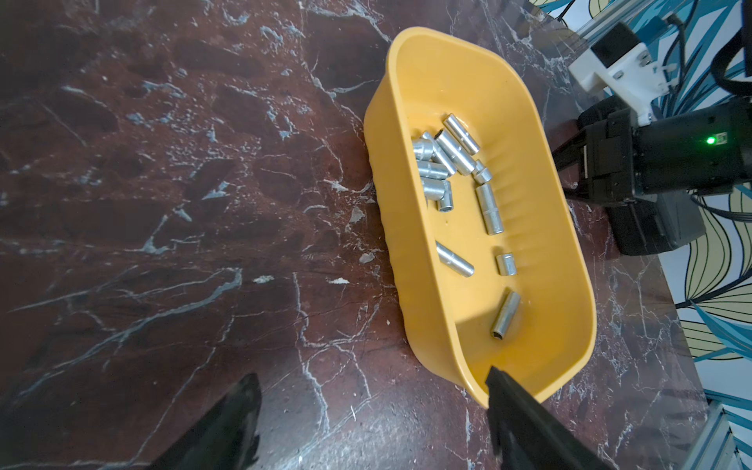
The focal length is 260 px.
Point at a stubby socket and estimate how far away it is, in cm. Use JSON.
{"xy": [447, 142], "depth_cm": 24.8}
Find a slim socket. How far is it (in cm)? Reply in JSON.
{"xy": [492, 217], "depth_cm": 26.2}
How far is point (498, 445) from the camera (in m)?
0.087
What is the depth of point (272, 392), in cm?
15.2
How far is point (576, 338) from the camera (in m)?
0.210
